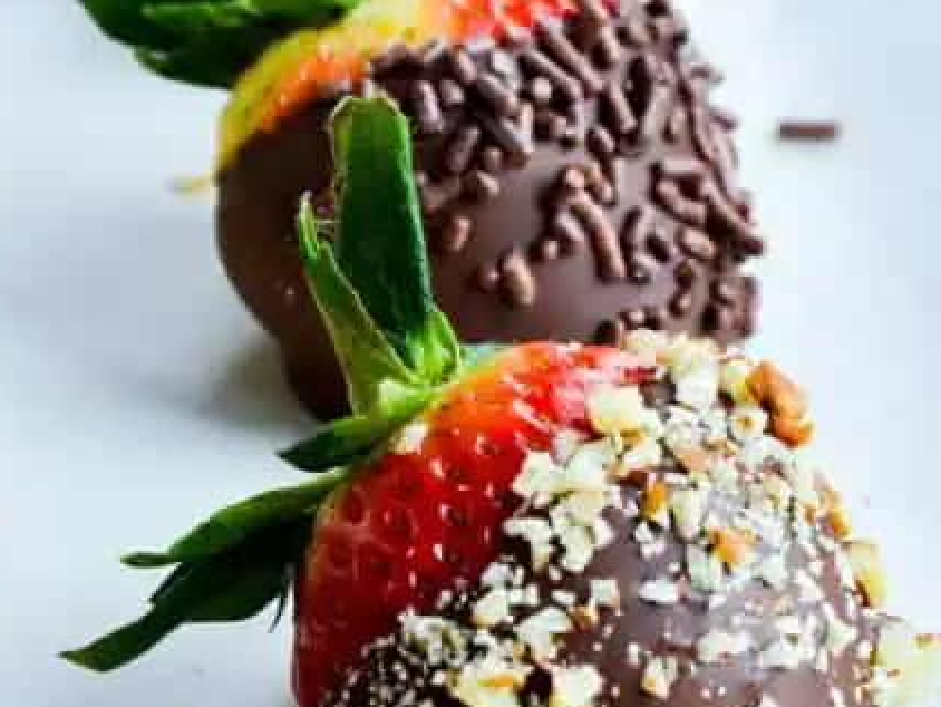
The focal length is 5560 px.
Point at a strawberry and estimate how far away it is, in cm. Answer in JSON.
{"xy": [482, 105], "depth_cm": 45.4}
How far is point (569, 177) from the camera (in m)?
0.454
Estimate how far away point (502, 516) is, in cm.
40.1
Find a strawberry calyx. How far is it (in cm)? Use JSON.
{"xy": [375, 373], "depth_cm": 40.8}
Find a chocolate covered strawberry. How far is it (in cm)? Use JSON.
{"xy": [560, 650], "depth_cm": 39.6}
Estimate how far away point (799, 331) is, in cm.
49.1
